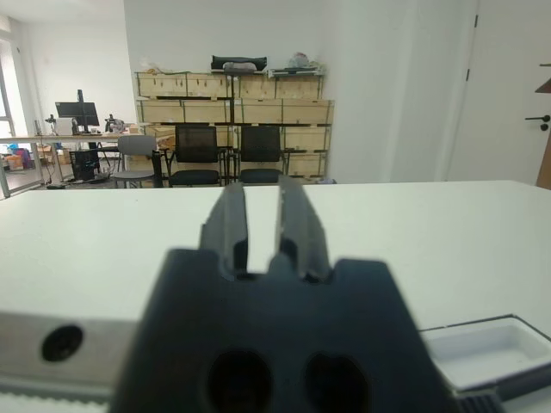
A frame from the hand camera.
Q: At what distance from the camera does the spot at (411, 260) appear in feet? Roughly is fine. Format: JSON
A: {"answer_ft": 1}
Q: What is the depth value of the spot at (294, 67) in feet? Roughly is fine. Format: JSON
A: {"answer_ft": 10}
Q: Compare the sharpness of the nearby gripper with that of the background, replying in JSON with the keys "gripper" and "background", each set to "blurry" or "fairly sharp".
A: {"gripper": "blurry", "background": "fairly sharp"}
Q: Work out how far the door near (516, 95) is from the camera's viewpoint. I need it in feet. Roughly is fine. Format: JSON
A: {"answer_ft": 6}
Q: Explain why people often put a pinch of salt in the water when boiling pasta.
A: They add salt so that the pasta takes on flavour as it cooks.
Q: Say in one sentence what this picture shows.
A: A dark gripper points out over a large white tabletop, with chairs, stacked wooden crates and a desk in the room beyond.
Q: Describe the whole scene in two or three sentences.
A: A dark two-fingered gripper fills the lower middle of the view, above a broad white table with a white tray at the right. Behind the table, dark chairs stand in front of stacked pale wooden crates, and a desk with a monitor is at the left. The walls are white, and part of a door shows at the right.
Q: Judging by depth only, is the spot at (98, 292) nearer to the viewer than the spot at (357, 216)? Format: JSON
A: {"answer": true}
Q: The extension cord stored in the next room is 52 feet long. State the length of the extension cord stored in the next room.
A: The extension cord is 52 feet long.
